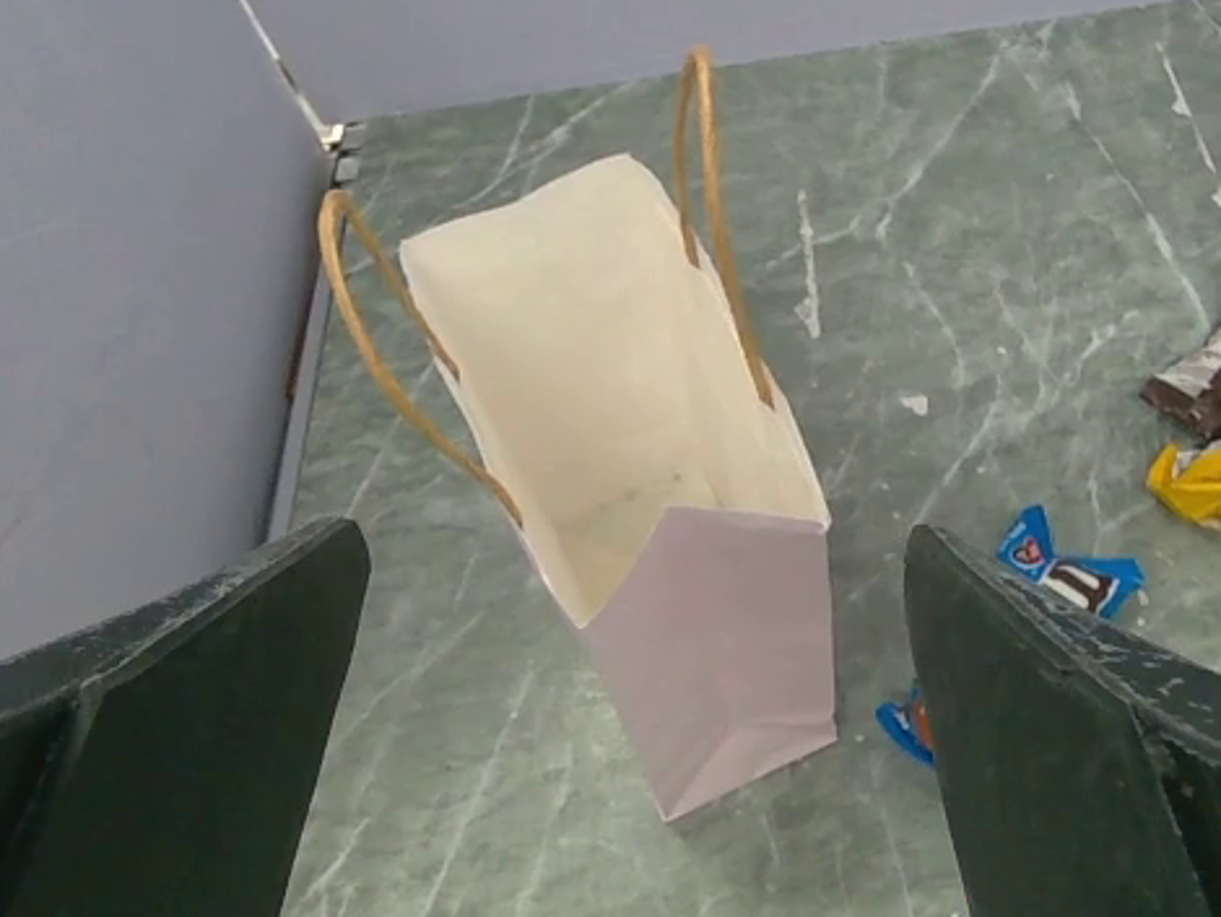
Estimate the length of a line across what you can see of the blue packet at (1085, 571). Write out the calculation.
Actual size: about 5.4 cm
Edge pixels: (1011, 530), (1129, 596)
Apparent size = sqrt((1129 - 1011)^2 + (596 - 530)^2) = 135 px
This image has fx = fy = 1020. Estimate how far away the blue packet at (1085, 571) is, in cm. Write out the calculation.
Depth = focal length * actual size / apparent size = 1020 * 5.4 / 135 = 40.8 cm
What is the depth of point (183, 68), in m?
0.54
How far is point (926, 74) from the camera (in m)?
0.62
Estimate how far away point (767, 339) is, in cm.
53.9
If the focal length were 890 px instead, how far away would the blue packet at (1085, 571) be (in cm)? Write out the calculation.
Depth = focal length * actual size / apparent size = 890 * 5.4 / 135 = 35.6 cm
